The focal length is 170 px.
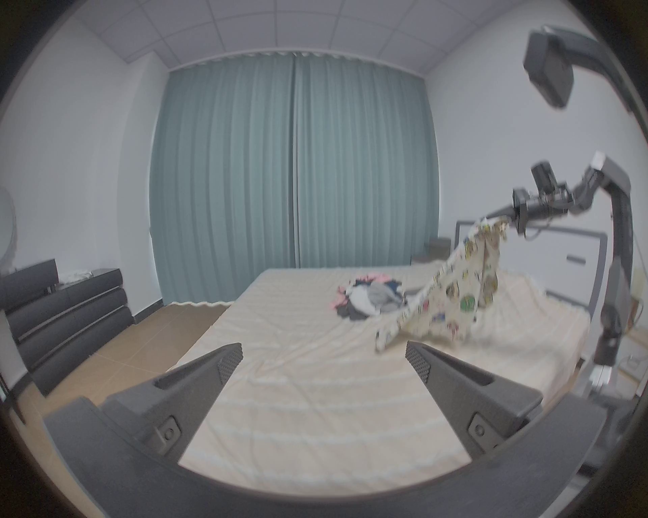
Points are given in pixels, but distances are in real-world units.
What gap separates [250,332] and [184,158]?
6.235 feet

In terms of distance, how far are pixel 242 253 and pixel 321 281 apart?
95.0 cm

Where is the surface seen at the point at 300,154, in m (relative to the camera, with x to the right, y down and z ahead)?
(-0.221, -1.003, 1.525)

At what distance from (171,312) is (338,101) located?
2863 mm

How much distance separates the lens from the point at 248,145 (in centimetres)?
145.3

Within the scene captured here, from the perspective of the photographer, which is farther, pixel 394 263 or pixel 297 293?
pixel 394 263

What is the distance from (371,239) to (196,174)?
1.938 metres

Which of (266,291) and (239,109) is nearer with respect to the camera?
(266,291)

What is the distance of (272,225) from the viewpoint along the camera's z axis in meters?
1.649

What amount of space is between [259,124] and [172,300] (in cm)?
213.9

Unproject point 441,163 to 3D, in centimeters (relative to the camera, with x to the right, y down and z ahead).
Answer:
(143.8, -116.8, 171.5)

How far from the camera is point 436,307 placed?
1.458ft

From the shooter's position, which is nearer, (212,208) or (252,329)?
(252,329)

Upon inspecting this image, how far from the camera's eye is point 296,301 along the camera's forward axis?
2.901 feet

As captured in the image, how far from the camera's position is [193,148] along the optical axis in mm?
1346

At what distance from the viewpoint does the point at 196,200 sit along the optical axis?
147.5 cm

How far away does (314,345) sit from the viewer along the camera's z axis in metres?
0.531

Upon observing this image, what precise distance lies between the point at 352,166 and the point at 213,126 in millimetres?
1512

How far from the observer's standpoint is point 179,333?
3.704ft

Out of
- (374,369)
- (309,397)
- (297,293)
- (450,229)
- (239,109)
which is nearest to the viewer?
(309,397)

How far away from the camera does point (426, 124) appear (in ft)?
5.421

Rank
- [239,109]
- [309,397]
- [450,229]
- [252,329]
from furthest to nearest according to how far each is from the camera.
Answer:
[450,229]
[239,109]
[252,329]
[309,397]

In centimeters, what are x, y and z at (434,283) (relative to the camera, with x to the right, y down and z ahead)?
(30.7, 6.9, 42.9)
